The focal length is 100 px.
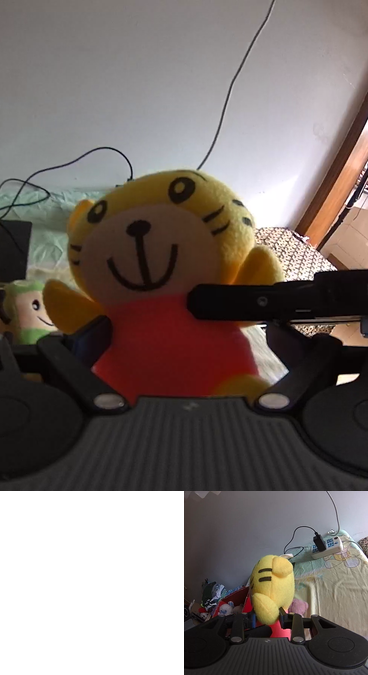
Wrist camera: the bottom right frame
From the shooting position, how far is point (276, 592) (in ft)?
0.384

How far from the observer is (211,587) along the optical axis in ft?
2.872

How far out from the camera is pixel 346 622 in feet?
0.742

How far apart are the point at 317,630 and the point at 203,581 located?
1426mm

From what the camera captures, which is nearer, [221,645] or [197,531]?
[221,645]

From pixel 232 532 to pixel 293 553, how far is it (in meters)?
0.438

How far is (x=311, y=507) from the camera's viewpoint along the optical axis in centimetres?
44.6

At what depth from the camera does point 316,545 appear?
1.380 ft

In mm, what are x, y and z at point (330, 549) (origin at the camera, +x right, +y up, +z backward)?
(241, 145, -409)

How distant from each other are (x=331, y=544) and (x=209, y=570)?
1.098 m

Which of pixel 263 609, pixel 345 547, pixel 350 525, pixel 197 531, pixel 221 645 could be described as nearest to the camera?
pixel 221 645

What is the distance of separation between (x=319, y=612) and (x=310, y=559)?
0.292m

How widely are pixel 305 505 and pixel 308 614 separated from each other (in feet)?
1.759

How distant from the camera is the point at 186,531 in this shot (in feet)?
2.025

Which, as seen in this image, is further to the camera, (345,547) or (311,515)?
(311,515)

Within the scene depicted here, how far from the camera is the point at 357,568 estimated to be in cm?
29.2

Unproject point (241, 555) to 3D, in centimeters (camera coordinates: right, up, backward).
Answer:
(-25.8, 21.4, -76.5)

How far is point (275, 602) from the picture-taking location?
11.6 cm

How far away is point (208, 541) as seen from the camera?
69.4 centimetres

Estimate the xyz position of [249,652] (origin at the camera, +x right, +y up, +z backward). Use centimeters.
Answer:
(-1.3, -3.7, -4.6)

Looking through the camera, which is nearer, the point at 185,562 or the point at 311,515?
the point at 311,515

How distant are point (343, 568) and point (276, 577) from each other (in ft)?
1.115

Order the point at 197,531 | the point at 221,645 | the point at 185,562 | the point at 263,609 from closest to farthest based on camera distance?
the point at 221,645 < the point at 263,609 < the point at 197,531 < the point at 185,562
